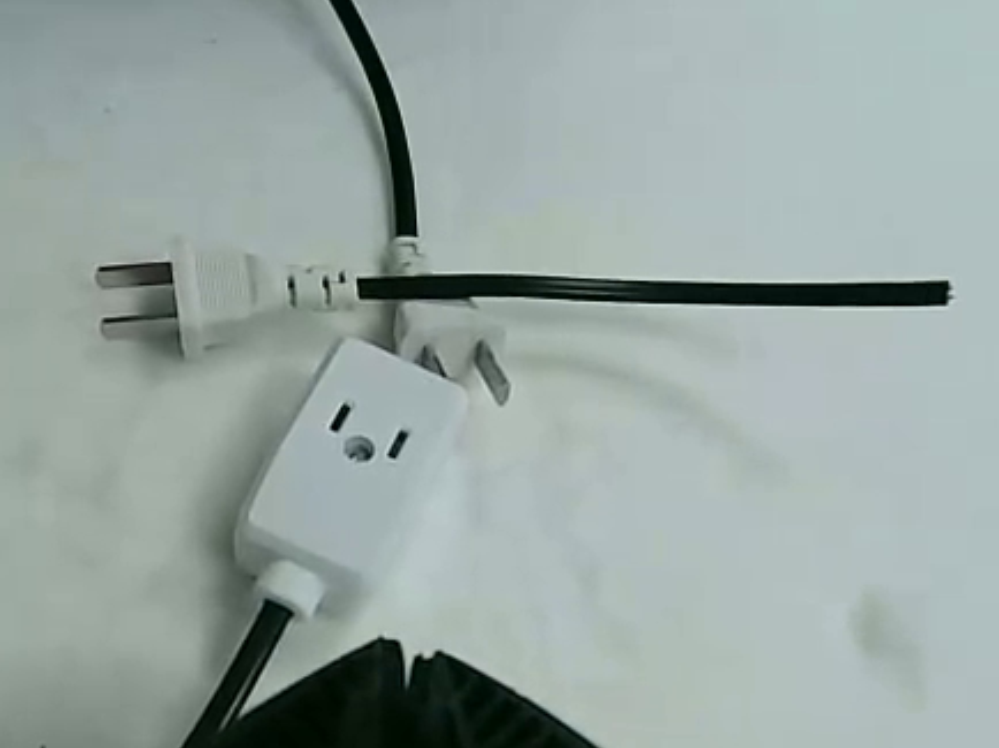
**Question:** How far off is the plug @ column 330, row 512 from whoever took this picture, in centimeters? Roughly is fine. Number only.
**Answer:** 18

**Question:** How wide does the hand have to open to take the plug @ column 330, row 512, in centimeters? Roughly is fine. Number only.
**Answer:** 3

